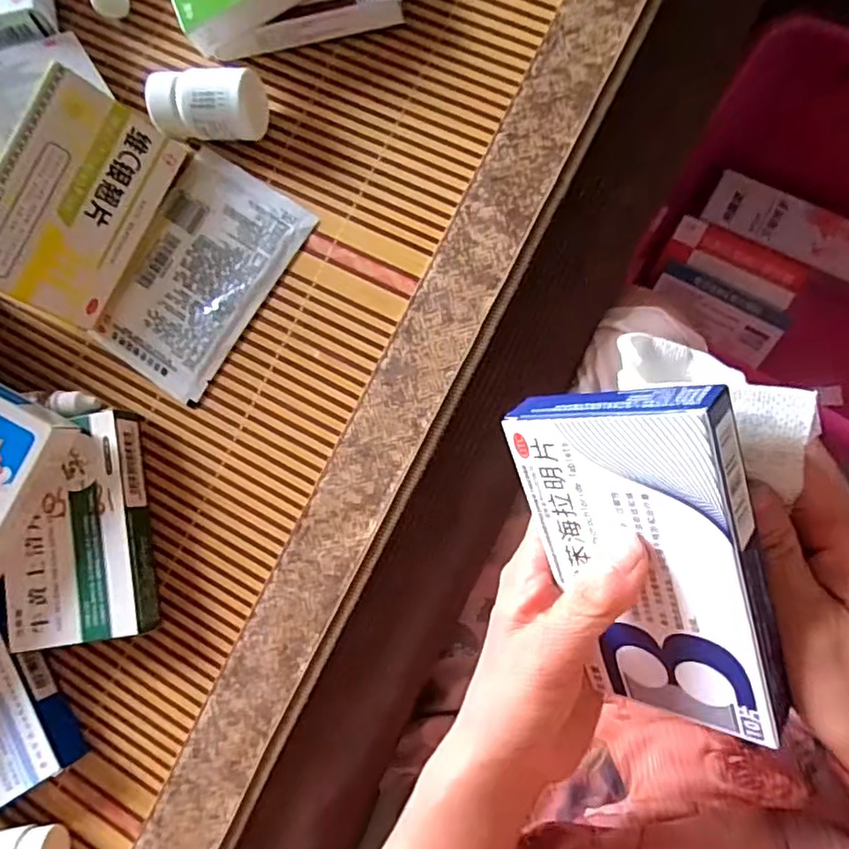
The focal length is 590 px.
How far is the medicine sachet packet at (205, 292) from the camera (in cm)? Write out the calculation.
Endpoints: (263, 181), (135, 371)
Physical size: about 14.1 cm
Size in the image = sqrt((263 - 135)^2 + (371 - 181)^2) = 229 px
Distance = focal length * physical size / size in the image = 590 * 14.1 / 229 = 36.3 cm
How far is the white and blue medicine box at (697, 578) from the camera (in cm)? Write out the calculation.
Endpoints: (683, 386), (756, 745)
Physical size: about 13.0 cm
Size in the image = sqrt((756 - 683)^2 + (745 - 386)^2) = 366 px
Distance = focal length * physical size / size in the image = 590 * 13.0 / 366 = 21.0 cm
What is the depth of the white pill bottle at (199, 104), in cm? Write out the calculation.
Endpoints: (145, 102), (268, 102)
Physical size: about 7.4 cm
Size in the image = 268 - 145 = 123 px
Distance = focal length * physical size / size in the image = 590 * 7.4 / 123 = 35.5 cm
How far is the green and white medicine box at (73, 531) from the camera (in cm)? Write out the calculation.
Endpoints: (83, 415), (83, 643)
Physical size: about 13.6 cm
Size in the image = 643 - 415 = 228 px
Distance = focal length * physical size / size in the image = 590 * 13.6 / 228 = 35.2 cm
